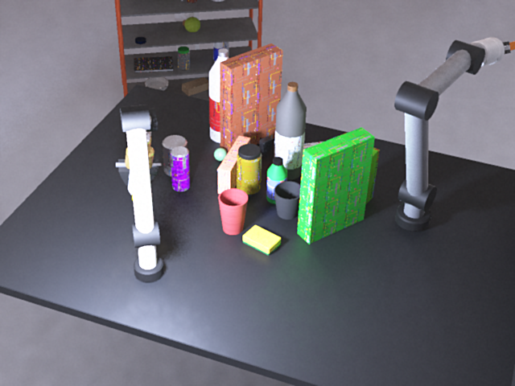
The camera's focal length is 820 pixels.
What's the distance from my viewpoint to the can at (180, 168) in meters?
2.39 m
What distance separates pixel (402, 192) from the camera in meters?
2.29 m
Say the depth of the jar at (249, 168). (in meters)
2.37 m
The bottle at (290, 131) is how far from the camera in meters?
2.39 m
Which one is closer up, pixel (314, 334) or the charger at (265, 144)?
Pixel (314, 334)
